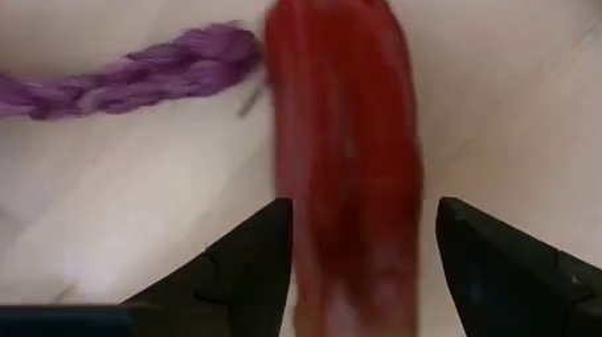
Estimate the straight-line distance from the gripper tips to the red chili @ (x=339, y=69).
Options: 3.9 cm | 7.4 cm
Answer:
3.9 cm
